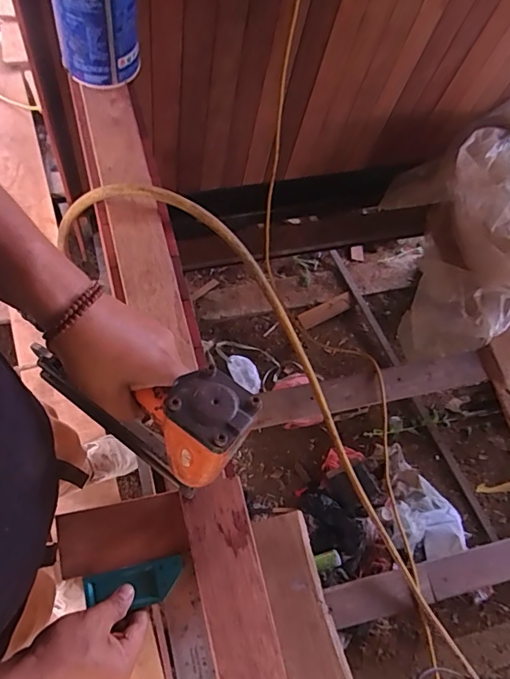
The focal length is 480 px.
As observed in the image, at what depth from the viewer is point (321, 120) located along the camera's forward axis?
4.450 ft

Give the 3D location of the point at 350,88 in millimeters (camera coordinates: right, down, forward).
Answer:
(222, -600, 1281)

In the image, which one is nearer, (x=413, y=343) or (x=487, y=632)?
(x=413, y=343)

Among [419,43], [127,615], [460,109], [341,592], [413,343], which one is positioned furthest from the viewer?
[413,343]

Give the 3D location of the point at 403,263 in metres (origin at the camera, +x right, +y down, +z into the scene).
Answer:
(0.705, -0.346, 2.471)

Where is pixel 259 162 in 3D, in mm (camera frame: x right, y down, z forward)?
(1, -476, 1392)

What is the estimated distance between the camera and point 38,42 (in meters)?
0.898

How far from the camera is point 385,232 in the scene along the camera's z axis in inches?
61.02

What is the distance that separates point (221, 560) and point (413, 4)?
3.806 feet

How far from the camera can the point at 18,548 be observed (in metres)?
0.281

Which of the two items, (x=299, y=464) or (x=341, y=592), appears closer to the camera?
(x=341, y=592)

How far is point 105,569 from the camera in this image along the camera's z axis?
0.435m

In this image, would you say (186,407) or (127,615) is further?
(127,615)

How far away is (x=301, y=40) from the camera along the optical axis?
119.7 cm

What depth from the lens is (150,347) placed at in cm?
35.9

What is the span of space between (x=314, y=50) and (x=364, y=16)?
0.144m

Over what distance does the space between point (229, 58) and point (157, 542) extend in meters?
1.072

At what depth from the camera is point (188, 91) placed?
3.747 ft

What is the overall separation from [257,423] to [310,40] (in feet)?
2.928

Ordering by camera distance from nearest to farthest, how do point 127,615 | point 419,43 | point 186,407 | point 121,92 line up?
point 186,407 → point 127,615 → point 121,92 → point 419,43

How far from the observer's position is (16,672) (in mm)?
321

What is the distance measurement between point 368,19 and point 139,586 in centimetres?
115.8

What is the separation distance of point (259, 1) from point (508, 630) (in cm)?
219.0
